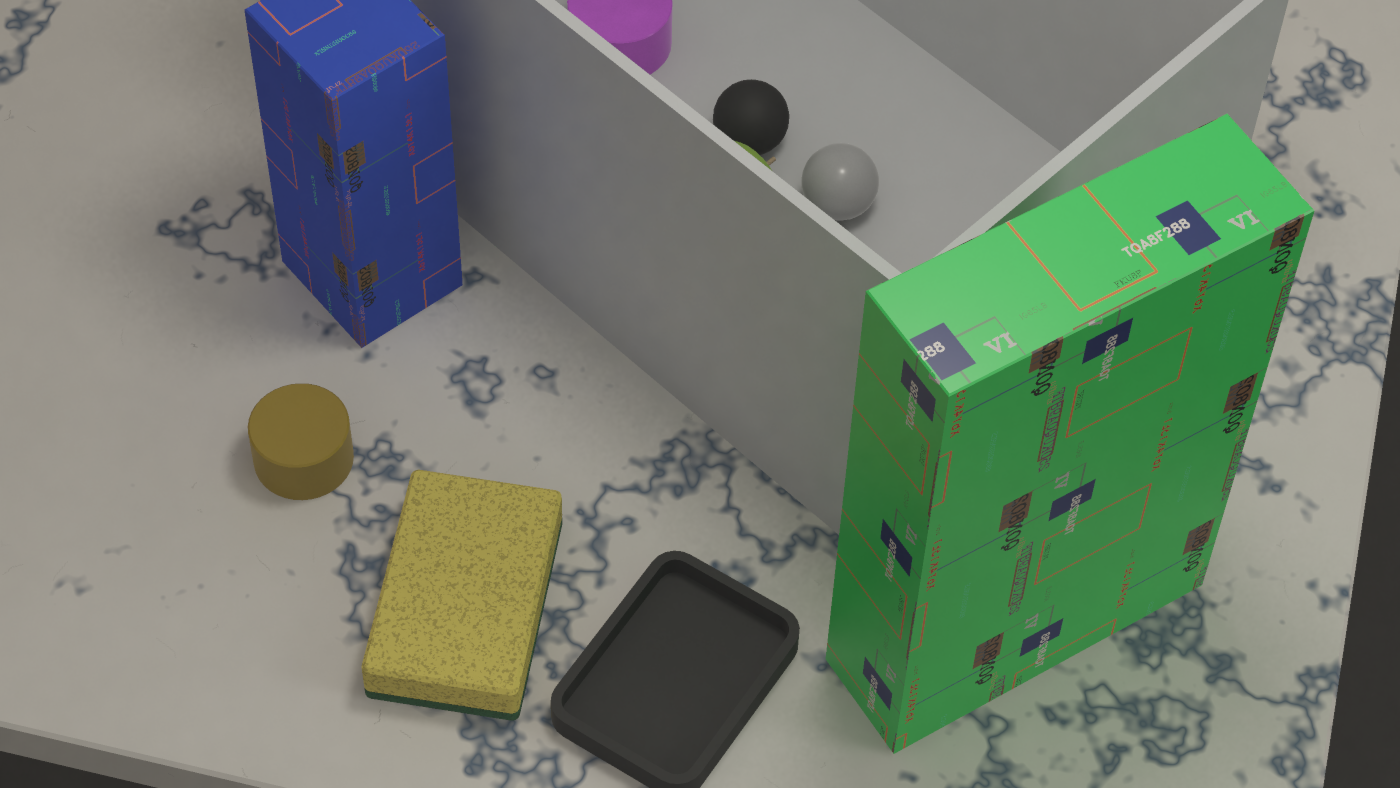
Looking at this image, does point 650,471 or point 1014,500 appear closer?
point 1014,500

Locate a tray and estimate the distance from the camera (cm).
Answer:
[675,673], 145.9 cm

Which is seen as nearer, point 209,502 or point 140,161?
point 209,502

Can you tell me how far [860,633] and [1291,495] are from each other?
25.4 centimetres

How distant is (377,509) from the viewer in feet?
4.96

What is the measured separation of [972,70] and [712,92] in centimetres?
13.8

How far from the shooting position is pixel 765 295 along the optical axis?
1.41m

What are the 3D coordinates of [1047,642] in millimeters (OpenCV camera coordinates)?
(161, 115, 1441)

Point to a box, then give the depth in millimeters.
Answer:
[1055,426], 1270 millimeters

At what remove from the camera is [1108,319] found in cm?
122.3

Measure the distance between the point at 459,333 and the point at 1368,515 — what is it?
37.30 inches

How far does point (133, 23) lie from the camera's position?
168.0 centimetres

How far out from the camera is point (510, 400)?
154.8 centimetres

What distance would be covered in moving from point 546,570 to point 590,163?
0.19 meters

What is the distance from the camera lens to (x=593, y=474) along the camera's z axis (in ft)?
5.00

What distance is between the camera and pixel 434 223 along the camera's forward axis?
5.015 ft

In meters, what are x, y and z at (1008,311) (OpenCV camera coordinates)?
(0.121, -0.032, 1.220)

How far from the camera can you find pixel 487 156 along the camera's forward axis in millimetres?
1542

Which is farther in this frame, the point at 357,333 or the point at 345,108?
the point at 357,333
